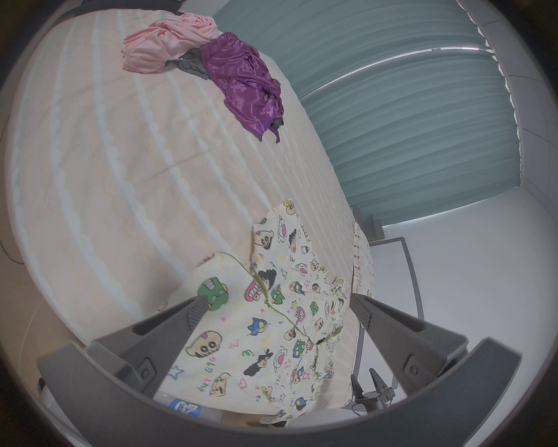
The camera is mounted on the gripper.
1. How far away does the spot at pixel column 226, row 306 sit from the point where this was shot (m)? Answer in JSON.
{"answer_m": 0.202}
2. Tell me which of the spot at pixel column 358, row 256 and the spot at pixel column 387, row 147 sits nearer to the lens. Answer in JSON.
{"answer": "spot at pixel column 358, row 256"}
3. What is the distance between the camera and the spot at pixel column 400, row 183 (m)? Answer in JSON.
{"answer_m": 1.273}
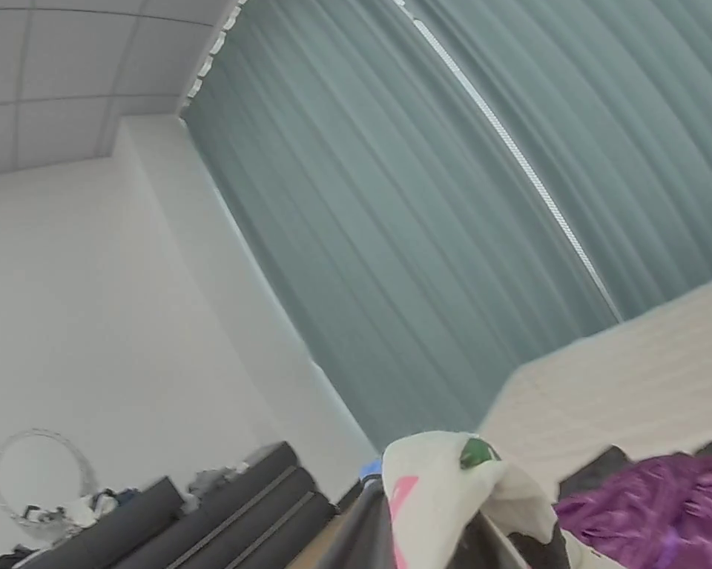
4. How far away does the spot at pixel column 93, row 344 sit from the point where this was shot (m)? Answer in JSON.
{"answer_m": 2.009}
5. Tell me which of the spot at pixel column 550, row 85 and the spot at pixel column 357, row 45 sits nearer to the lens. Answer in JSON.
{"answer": "spot at pixel column 550, row 85"}
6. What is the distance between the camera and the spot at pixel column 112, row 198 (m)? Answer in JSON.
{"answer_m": 2.465}
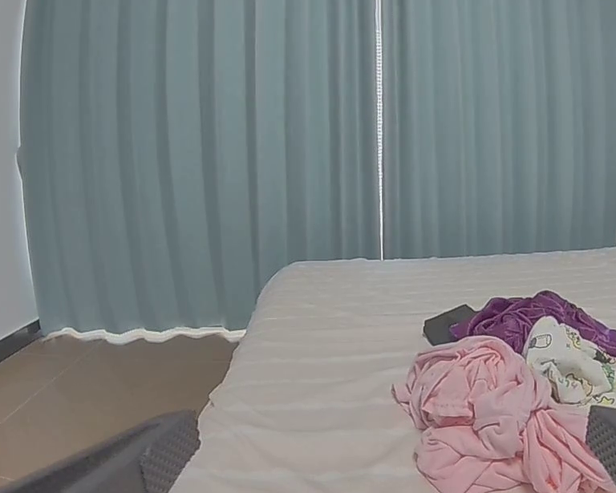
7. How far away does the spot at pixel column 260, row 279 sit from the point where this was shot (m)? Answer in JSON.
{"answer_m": 1.848}
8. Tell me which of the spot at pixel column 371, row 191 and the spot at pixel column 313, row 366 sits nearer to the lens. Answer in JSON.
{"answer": "spot at pixel column 313, row 366"}
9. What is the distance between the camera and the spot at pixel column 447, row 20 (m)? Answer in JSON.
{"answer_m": 1.582}
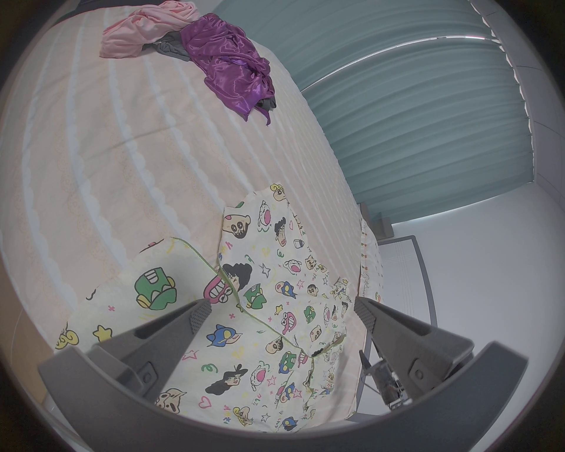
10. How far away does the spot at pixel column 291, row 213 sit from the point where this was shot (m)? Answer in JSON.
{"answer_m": 0.369}
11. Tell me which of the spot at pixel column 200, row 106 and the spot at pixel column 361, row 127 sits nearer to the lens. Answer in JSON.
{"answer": "spot at pixel column 200, row 106"}
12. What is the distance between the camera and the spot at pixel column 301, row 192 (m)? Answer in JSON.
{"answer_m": 0.461}
